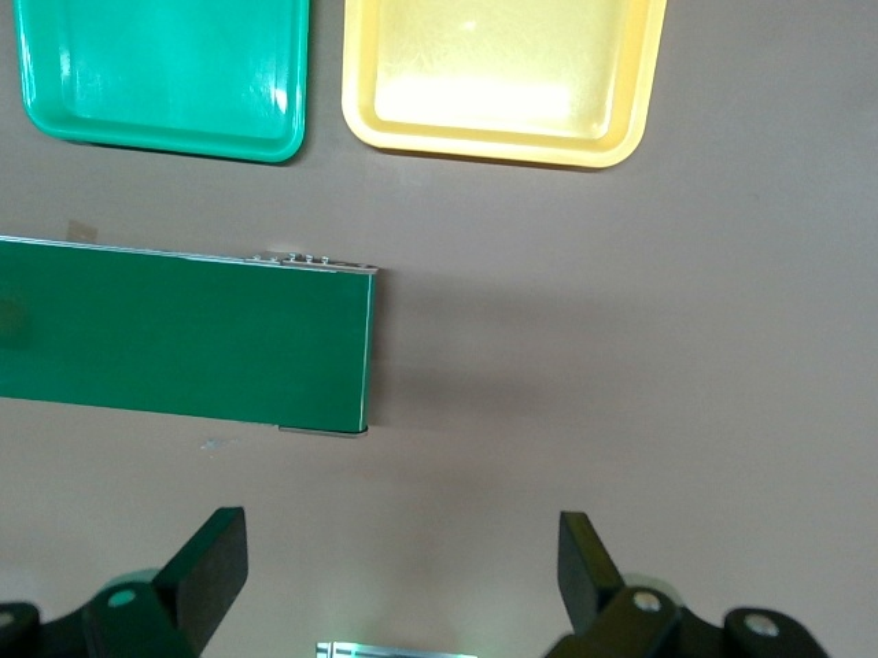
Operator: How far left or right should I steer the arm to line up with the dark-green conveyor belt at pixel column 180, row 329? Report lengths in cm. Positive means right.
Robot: -22.1
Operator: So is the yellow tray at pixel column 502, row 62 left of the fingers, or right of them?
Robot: right
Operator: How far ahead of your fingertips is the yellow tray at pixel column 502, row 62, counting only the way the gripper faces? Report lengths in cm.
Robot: 34.0
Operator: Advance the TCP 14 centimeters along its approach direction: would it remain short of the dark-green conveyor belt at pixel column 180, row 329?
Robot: yep
